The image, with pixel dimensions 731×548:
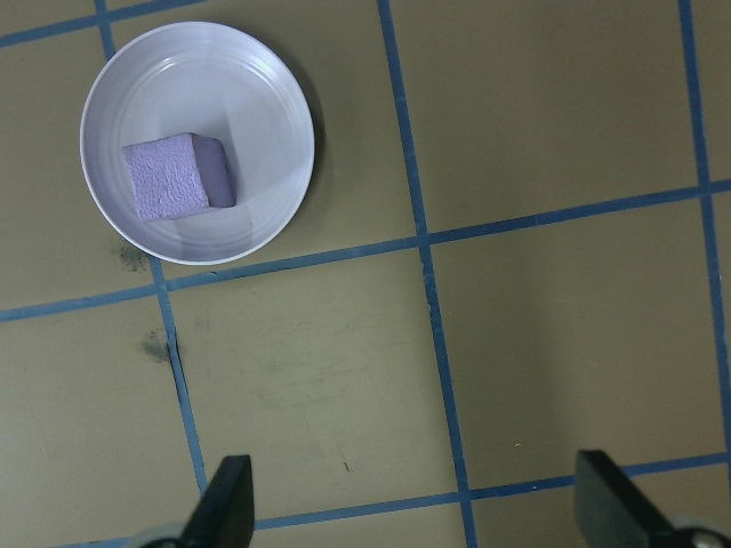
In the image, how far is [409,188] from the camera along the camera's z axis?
17.92 inches

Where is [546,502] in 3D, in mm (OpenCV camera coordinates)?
(158, 211, 479)

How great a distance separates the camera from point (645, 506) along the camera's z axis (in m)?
0.115

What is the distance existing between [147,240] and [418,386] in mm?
268

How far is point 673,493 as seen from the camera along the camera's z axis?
47.1 centimetres

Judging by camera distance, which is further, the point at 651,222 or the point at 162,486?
the point at 162,486

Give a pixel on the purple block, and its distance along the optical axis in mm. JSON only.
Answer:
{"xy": [176, 174], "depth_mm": 400}

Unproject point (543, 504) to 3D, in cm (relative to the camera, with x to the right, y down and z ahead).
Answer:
(15.5, 21.2, 47.9)

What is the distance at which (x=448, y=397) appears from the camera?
473 millimetres

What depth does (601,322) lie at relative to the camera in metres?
0.459

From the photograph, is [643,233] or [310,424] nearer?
[643,233]

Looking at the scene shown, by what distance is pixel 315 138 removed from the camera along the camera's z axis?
17.90 inches

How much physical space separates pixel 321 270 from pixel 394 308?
2.88 inches

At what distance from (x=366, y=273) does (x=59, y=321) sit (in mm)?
286

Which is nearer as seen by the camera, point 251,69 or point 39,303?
point 251,69

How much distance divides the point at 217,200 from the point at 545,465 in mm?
367

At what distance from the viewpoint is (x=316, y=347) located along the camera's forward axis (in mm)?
475

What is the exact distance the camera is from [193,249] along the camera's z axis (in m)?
0.457
